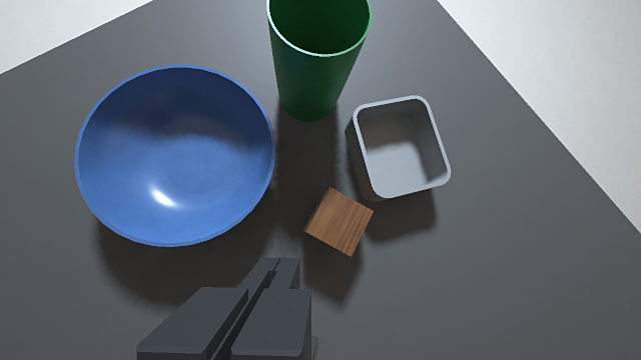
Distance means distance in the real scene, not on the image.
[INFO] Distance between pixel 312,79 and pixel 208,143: 14 cm
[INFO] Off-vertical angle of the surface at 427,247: 90 degrees
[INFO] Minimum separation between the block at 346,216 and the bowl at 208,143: 5 cm
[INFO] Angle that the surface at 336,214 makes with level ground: 0 degrees
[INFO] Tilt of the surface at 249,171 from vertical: 51 degrees
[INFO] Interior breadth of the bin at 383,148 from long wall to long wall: 8 cm
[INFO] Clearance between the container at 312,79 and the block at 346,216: 8 cm
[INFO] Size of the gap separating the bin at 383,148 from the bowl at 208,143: 8 cm
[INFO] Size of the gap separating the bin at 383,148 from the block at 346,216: 2 cm
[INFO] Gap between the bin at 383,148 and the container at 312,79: 2 cm
